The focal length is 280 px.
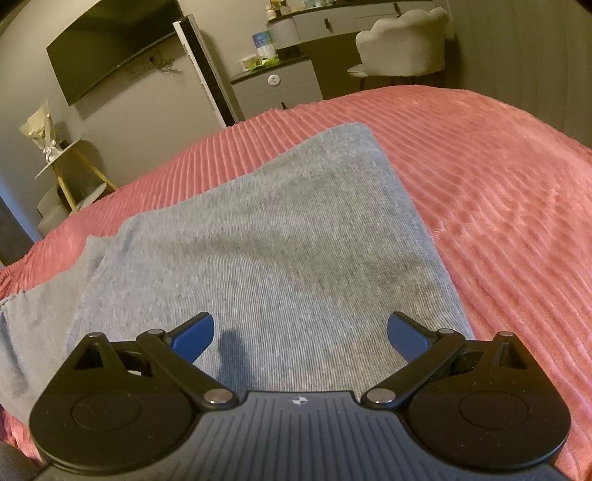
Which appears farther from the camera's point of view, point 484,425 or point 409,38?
point 409,38

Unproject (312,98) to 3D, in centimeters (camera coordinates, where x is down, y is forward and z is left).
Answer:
(-71.6, 115.7, -6.5)

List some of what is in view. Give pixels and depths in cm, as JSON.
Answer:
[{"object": "bed", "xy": [500, 166], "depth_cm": 19.0}]

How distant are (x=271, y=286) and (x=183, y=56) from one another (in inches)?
69.52

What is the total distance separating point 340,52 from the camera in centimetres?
103.1

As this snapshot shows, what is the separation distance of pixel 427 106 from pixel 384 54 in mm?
834

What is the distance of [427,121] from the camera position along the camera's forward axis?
0.910 ft

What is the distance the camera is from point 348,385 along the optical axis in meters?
0.115

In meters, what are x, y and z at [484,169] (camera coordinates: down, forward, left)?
(-0.070, 0.192, -0.163)

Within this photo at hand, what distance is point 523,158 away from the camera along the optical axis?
0.188m

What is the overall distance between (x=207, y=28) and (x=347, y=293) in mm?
1665

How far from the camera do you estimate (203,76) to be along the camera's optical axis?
1157mm

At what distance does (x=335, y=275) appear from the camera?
0.157 meters

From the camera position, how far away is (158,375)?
0.065 meters

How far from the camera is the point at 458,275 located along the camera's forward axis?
0.139 meters

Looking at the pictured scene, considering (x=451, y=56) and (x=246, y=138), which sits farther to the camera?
(x=451, y=56)

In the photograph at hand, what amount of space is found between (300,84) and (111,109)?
53.18 inches

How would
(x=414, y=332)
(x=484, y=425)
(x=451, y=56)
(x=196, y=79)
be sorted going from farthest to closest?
(x=196, y=79), (x=451, y=56), (x=414, y=332), (x=484, y=425)
